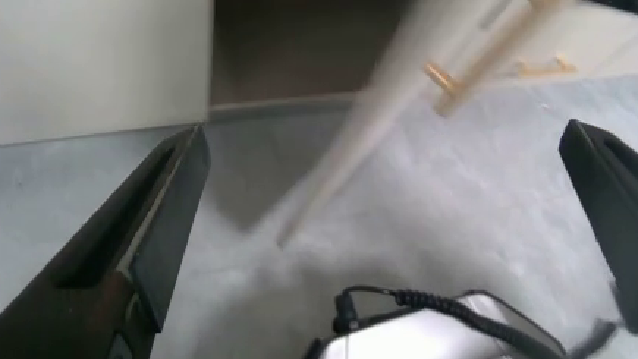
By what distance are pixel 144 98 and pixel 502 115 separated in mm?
757

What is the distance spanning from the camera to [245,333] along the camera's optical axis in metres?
0.771

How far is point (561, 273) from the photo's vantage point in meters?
0.932

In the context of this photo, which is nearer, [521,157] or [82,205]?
[82,205]

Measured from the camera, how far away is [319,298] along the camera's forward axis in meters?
0.807

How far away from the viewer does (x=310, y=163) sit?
884mm

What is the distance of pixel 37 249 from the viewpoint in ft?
2.428

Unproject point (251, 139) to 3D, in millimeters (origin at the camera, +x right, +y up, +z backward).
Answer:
(-124, 72, -872)

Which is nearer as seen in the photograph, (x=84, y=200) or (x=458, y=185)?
(x=84, y=200)

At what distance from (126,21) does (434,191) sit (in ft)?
2.083

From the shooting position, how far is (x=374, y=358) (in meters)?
0.600

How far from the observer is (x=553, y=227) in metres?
0.966

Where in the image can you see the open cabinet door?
[396, 82]

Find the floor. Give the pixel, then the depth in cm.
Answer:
[473, 214], 92.6 cm

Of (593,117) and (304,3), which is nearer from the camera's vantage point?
(304,3)

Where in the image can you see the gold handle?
(505, 44)

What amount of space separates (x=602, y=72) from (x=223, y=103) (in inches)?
33.35

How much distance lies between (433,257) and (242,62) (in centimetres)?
48.9

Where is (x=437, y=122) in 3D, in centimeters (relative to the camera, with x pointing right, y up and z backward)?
(25.2, 12.1, -98.8)

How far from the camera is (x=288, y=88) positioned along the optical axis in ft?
2.540
